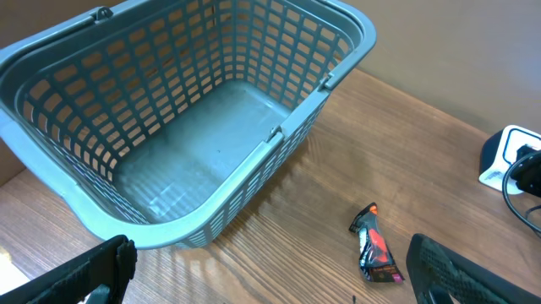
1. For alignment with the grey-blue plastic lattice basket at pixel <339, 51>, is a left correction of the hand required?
no
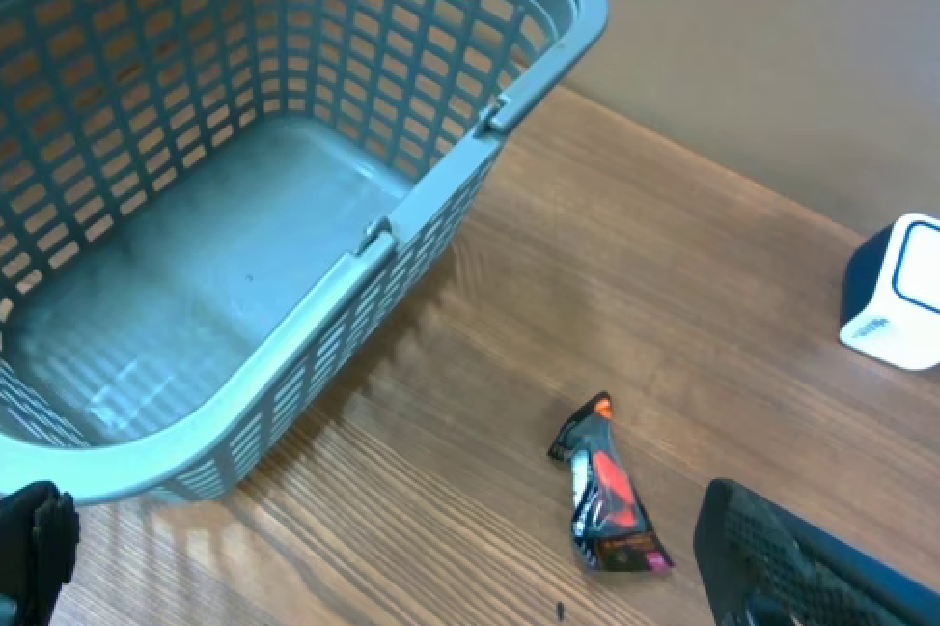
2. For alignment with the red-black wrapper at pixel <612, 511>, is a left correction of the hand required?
no
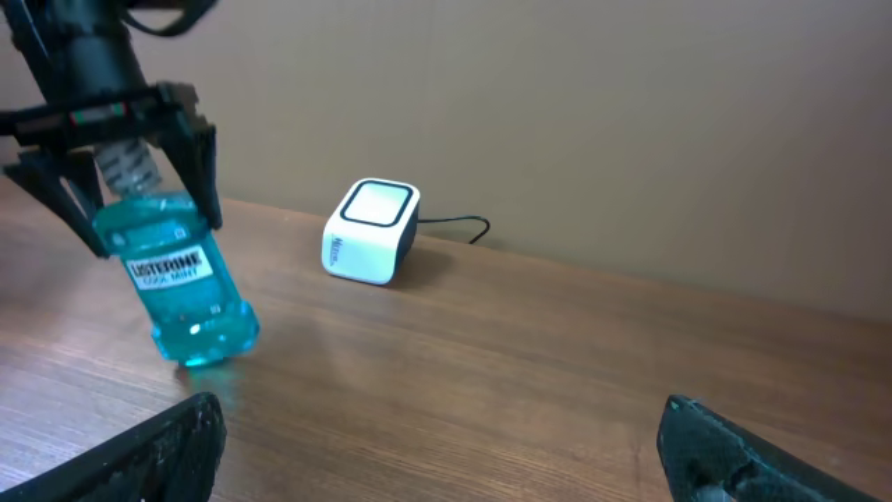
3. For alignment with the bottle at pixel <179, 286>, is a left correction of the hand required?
yes
